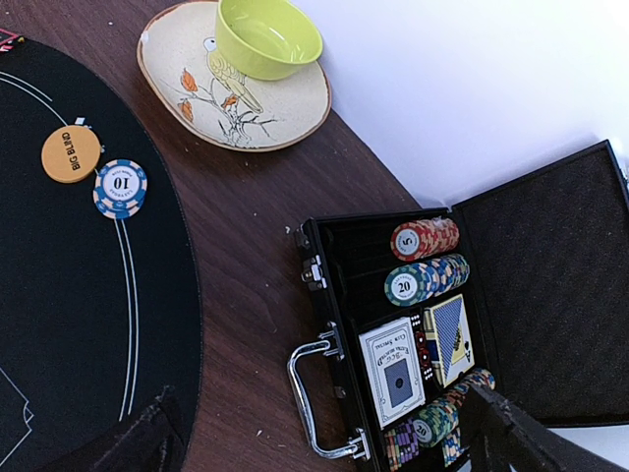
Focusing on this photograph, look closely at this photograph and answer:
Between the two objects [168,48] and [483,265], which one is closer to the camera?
[168,48]

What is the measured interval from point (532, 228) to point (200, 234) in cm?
33.0

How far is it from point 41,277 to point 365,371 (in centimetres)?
24.9

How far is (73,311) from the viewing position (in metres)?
0.177

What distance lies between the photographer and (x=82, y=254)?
190 millimetres

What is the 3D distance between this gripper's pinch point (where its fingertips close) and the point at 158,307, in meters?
0.165

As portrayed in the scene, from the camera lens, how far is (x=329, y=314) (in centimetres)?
26.0

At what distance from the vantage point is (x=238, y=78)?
29.7 cm

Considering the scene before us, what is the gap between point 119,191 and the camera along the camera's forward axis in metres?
0.211

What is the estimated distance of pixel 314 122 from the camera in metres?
0.314

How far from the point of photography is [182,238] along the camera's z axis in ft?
0.773

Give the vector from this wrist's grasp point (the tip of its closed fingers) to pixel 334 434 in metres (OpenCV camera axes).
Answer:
(0.012, 0.122, 0.165)

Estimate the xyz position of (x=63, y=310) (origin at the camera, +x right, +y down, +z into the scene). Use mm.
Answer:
(-170, 51, 173)

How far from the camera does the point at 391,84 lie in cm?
32.9

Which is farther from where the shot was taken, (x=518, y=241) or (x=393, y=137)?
(x=393, y=137)

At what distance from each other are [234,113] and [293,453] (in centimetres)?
29.9

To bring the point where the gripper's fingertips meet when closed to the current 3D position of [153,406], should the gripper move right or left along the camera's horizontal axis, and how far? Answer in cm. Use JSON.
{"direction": "left", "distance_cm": 4.8}

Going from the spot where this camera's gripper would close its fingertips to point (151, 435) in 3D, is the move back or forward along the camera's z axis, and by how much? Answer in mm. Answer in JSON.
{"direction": "back", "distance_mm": 20}

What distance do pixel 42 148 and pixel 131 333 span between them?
0.155 meters

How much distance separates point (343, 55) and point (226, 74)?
12.9cm

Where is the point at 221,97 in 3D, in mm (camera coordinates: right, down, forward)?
(-90, -125, 282)

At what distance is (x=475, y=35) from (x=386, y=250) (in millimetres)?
234

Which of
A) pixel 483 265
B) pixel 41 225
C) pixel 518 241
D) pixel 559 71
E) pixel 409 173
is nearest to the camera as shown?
pixel 41 225

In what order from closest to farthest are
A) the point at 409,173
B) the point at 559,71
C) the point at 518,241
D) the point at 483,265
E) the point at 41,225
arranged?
the point at 41,225 < the point at 559,71 < the point at 518,241 < the point at 483,265 < the point at 409,173

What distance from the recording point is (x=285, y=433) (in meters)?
0.235

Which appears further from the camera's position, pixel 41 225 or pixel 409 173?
pixel 409 173

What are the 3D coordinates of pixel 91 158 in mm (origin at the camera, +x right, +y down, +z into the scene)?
(-171, -56, 207)
